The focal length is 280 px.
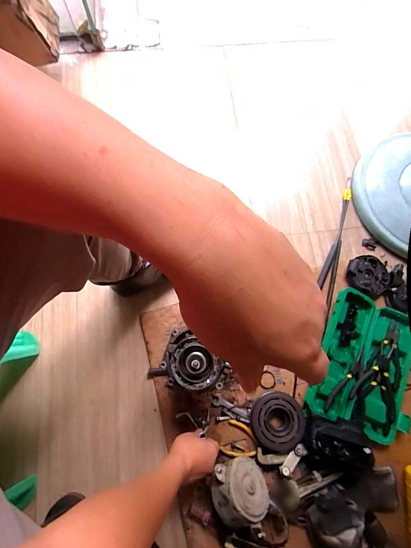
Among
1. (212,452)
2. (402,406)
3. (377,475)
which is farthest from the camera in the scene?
(402,406)

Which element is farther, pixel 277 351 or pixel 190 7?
pixel 190 7

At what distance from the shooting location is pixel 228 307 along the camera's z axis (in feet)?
0.43

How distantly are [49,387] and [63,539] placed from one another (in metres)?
0.44

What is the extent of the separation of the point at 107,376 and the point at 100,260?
39.3cm

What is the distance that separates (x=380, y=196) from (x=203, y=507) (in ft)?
2.81

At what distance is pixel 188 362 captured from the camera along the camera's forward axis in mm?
474

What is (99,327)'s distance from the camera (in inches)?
27.15

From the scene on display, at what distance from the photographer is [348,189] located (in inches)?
31.01

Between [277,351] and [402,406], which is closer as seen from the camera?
[277,351]

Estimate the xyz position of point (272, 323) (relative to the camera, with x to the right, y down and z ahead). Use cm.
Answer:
(3.4, 2.5, 13.9)

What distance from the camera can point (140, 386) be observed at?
64.1 centimetres

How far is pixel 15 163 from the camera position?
0.14 meters

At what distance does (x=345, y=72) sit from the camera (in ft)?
3.62

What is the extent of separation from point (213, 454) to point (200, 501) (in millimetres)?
154

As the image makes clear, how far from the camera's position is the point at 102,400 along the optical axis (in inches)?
24.34

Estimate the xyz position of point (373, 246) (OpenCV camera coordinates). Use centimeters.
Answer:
(45.5, -7.4, 75.2)

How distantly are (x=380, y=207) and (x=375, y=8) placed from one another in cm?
95.0

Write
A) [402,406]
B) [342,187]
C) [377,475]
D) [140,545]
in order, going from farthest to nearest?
[342,187] > [402,406] > [377,475] > [140,545]

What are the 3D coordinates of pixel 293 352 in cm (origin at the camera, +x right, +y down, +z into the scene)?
(4.7, 4.2, 14.9)

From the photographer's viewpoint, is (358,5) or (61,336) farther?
(358,5)

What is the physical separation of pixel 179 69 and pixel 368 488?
126.3 centimetres

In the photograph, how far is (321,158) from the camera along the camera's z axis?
865 millimetres
